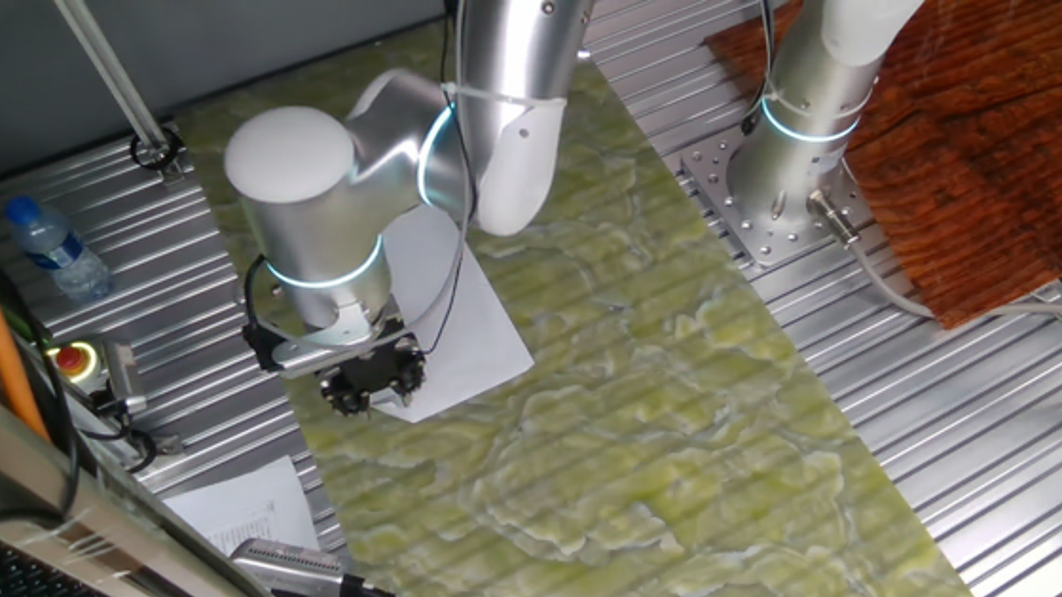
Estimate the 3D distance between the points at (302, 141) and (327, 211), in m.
0.07
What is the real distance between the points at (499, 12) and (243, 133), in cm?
20.8
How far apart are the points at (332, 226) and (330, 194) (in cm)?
3.4
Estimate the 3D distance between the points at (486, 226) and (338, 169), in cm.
13.0
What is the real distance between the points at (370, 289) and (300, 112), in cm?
19.3
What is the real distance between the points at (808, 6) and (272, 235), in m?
0.62
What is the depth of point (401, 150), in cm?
70.3
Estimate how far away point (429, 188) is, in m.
0.73
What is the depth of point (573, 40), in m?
0.68
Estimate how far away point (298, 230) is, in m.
0.68
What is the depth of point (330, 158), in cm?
64.9
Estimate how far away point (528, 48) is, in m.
0.67
